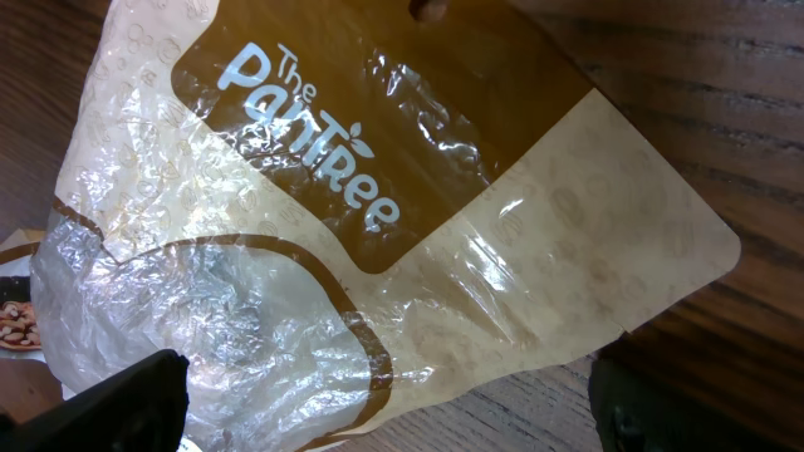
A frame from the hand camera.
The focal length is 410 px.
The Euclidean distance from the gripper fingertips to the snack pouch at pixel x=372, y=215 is 4 cm.
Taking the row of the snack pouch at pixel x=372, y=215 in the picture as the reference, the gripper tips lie below it.
